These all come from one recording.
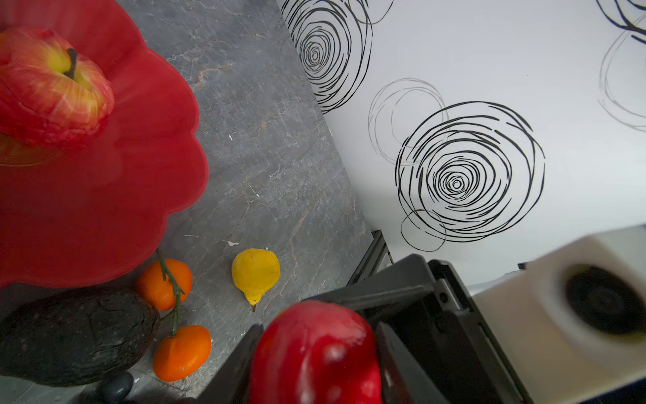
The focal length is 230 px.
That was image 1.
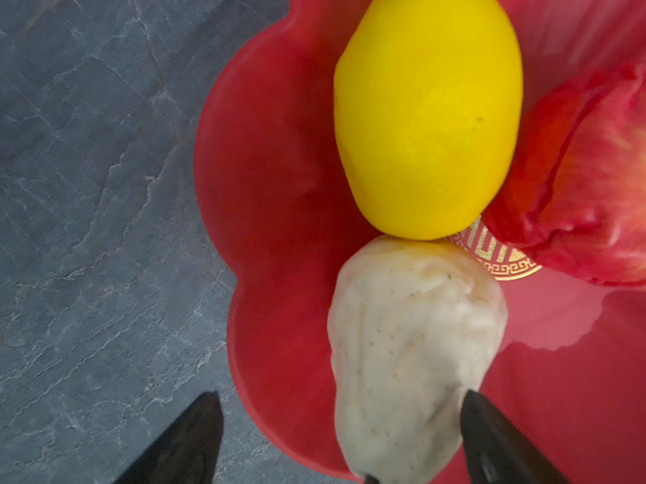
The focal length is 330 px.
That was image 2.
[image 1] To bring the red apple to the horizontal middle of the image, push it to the right.
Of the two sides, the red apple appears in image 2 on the right.
